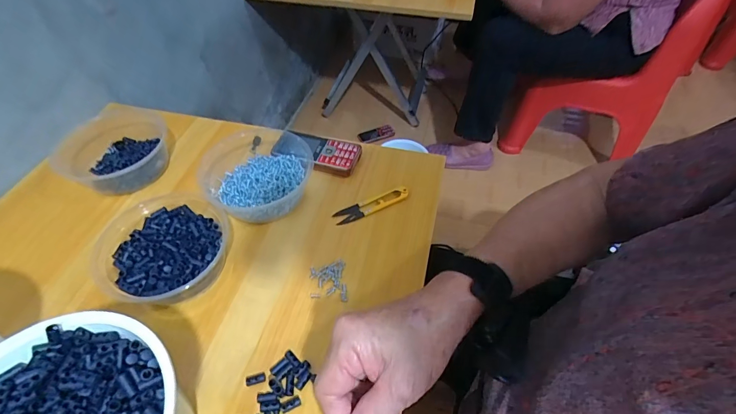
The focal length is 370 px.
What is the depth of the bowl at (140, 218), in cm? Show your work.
Edge pixels: (93, 249), (228, 249)
Physical size ≈ 15.3 cm
Apparent size = 228 - 93 = 135 px
Depth = focal length × physical size / apparent size = 370 × 15.3 / 135 = 41.9 cm
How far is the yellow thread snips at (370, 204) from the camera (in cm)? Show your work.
Edge pixels: (336, 223), (408, 192)
Physical size ≈ 10.5 cm
Apparent size = √((408 - 336)² + (223 - 192)²) = 78 px
Depth = focal length × physical size / apparent size = 370 × 10.5 / 78 = 49.8 cm
